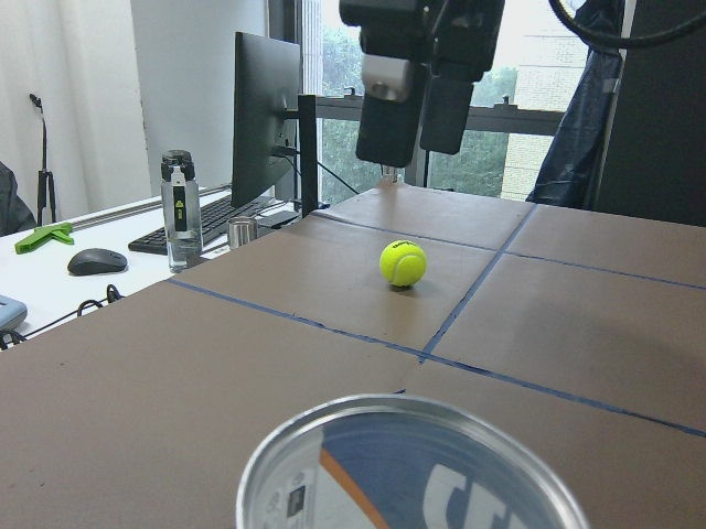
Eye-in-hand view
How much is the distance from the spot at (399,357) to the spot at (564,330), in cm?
22.6 centimetres
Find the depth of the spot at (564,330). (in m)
0.643 metres
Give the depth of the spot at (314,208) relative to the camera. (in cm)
124.5 centimetres
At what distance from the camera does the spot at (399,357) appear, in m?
0.570 metres
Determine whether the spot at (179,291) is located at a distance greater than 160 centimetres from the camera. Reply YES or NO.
NO
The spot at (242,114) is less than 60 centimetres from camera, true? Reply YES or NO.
NO
